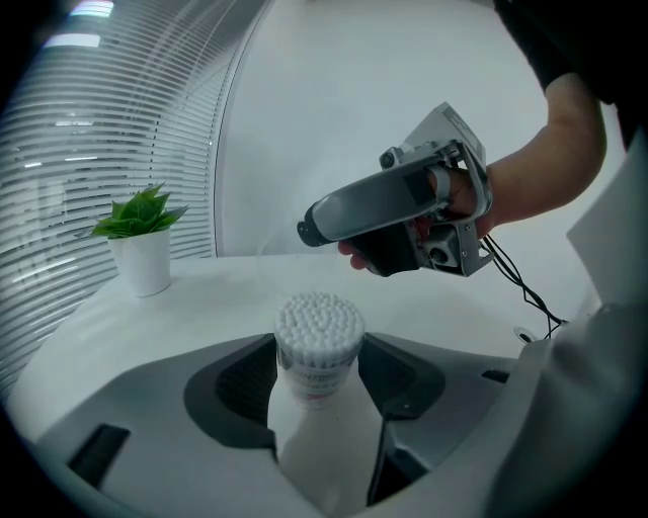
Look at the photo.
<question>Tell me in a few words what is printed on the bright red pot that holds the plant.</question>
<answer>The pot is white, not red.</answer>
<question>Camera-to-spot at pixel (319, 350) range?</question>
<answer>7.3 centimetres</answer>
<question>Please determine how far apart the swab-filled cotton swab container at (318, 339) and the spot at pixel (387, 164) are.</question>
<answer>16.7 centimetres</answer>
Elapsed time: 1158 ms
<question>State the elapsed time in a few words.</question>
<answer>1158 ms</answer>
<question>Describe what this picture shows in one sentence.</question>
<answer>A gripper's jaws are on either side of a clear container of cotton swabs on a white table, with a potted plant by the window blinds and a person's hand holding another gripper-like device.</answer>
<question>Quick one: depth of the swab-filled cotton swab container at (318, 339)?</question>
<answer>7.5 centimetres</answer>
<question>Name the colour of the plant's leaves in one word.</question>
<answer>Green</answer>
